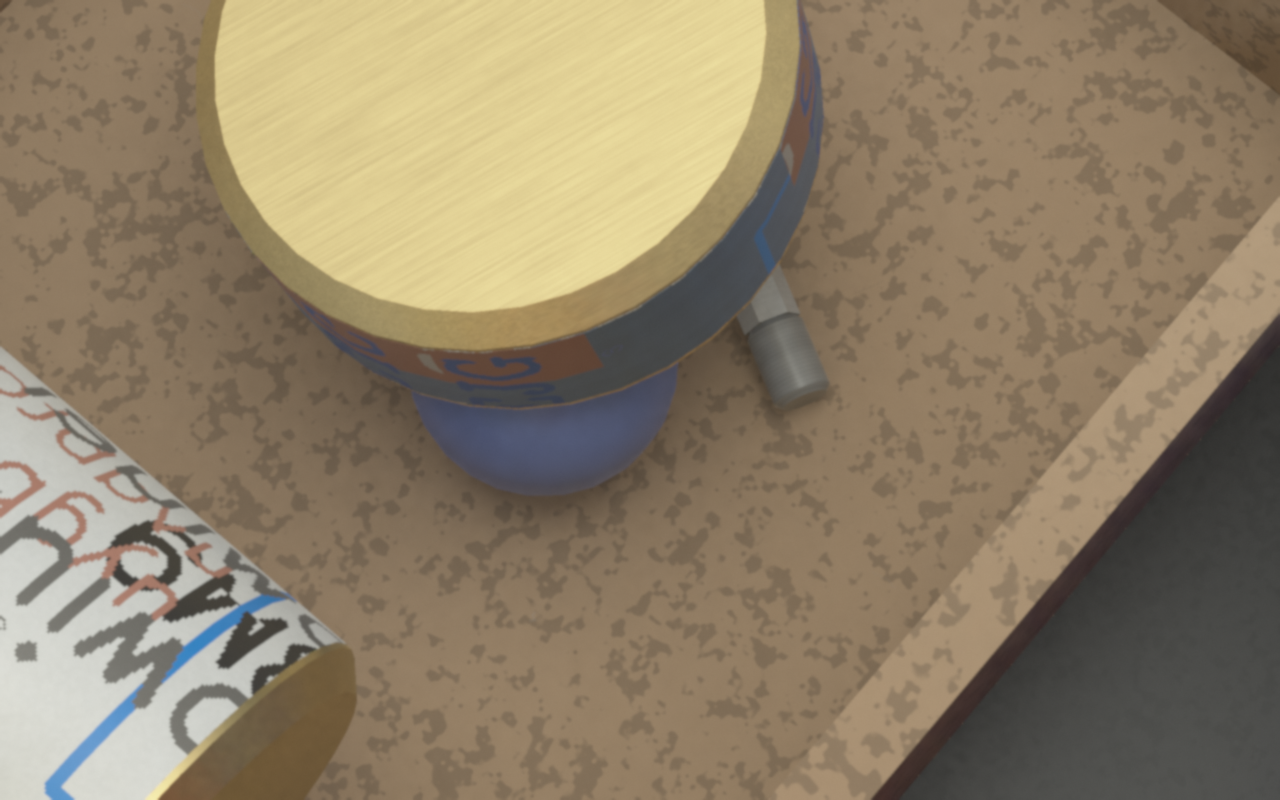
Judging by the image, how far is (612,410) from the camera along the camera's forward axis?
1.570 feet

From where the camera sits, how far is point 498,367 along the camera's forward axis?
1.471 feet

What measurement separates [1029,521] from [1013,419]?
3.12 inches

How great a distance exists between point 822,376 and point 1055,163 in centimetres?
5.4

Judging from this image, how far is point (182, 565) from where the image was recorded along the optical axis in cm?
40.7

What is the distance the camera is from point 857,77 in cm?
52.7

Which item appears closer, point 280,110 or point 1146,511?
point 280,110

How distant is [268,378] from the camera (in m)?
0.52

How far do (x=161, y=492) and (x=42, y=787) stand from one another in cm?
5.0

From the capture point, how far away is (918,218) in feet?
1.71

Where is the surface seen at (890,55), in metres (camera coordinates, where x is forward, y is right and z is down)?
(0.528, 0.040, -0.055)

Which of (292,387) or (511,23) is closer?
(511,23)

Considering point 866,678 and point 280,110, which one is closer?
point 280,110

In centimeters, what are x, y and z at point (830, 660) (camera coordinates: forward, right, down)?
(50.3, 2.9, 4.0)

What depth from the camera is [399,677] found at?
50.2 cm

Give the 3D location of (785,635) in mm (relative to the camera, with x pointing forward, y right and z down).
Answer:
(504, 22, 36)

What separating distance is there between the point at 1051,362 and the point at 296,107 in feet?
0.43

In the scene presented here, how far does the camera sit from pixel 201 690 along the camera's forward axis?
0.39 metres

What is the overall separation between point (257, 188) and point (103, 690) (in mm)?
88

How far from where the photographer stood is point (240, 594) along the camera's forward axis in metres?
0.41
